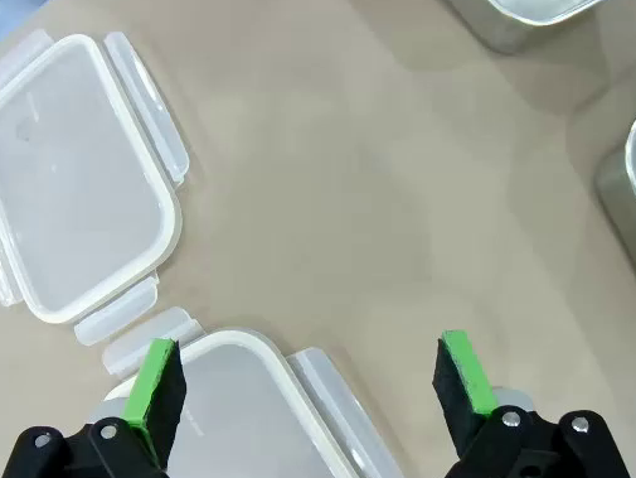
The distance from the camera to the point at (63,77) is 27.2 cm.
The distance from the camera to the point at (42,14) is 28.7 cm.
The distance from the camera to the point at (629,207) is 20.5 cm.
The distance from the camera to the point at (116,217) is 26.0 cm.
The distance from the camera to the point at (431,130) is 25.3 cm.
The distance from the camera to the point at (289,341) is 25.2 cm.
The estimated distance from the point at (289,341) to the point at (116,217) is 12.8 cm.
